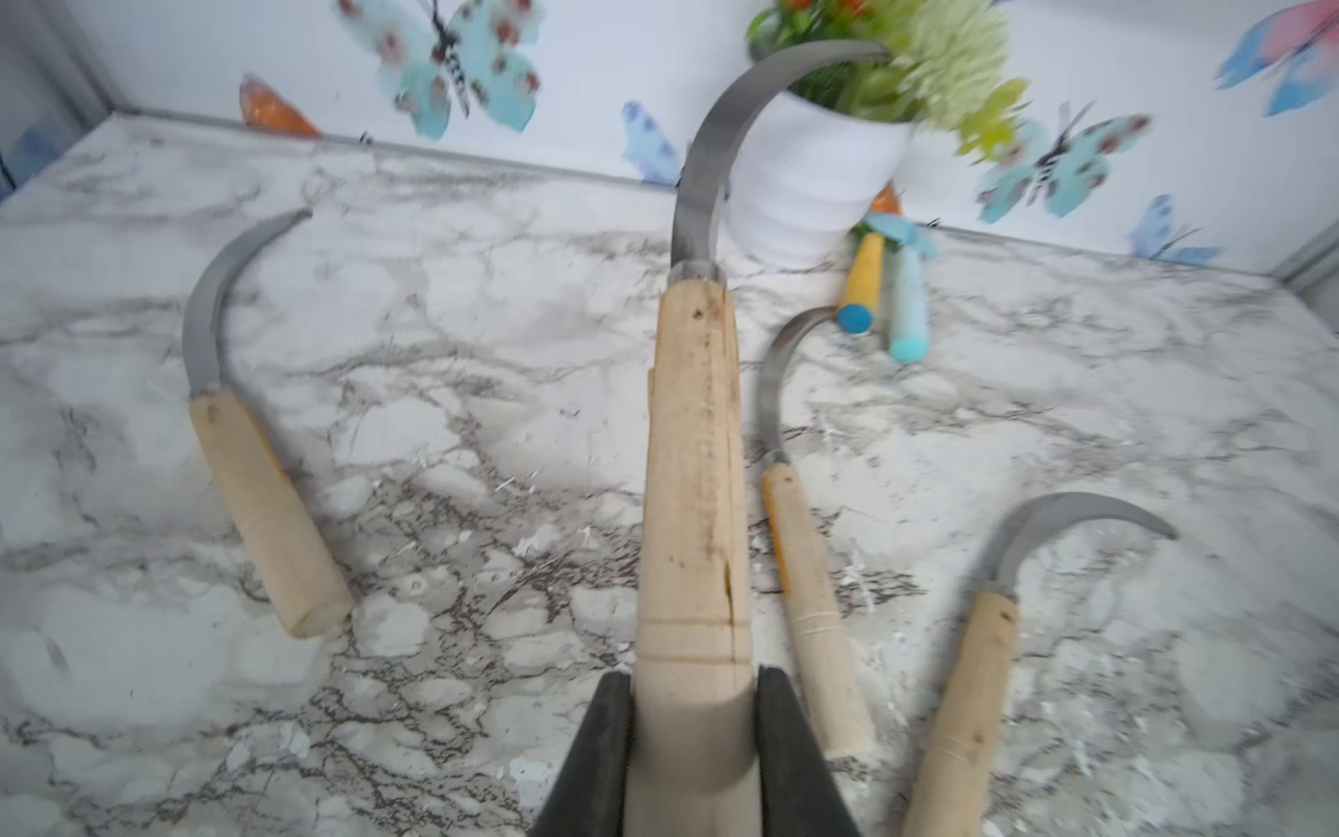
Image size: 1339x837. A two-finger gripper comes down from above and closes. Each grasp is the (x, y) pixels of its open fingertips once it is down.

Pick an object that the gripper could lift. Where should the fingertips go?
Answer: [[209, 522], [318, 465]]

